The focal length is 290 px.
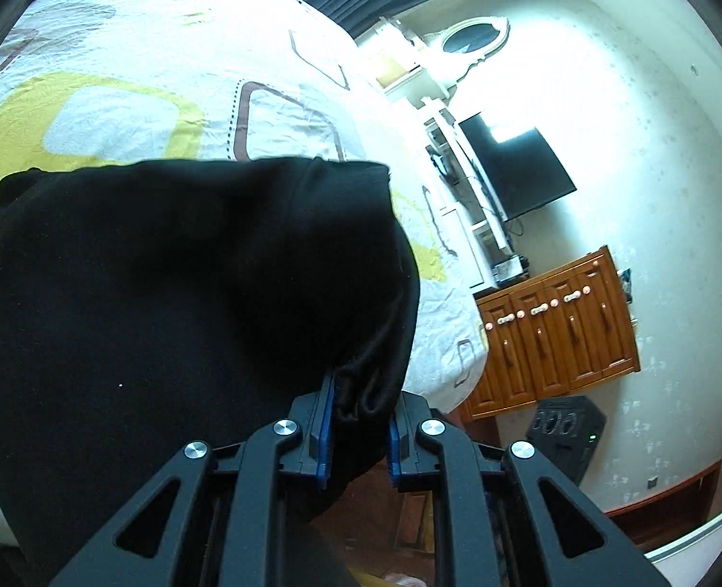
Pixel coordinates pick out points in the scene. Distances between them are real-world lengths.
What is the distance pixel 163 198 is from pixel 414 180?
0.702m

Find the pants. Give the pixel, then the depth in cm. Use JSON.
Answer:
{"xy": [179, 295], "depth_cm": 14.0}

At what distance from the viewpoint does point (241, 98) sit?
0.297m

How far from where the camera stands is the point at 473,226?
161.9 cm

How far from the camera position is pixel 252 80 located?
0.329 m

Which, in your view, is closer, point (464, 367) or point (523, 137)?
point (464, 367)

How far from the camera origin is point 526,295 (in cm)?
135.7

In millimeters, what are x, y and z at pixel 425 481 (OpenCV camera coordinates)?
(17, 49, 64)

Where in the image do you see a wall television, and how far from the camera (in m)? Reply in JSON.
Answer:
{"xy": [512, 171], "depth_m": 1.557}

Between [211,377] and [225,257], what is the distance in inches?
2.57

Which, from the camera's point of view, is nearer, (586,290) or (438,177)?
(586,290)

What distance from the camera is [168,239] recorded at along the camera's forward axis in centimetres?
13.3

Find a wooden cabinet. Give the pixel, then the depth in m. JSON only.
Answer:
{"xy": [556, 333], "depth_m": 1.249}

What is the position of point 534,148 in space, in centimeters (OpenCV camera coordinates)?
(110.6, -92.9, 147.0)

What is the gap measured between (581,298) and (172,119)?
1.626 meters

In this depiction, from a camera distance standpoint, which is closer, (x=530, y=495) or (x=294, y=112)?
(x=530, y=495)

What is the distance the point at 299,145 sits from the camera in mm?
362

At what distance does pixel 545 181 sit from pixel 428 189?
44.95 inches

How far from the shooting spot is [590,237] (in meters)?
1.471

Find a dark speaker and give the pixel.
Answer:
(565, 438)

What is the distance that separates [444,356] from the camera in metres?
0.476
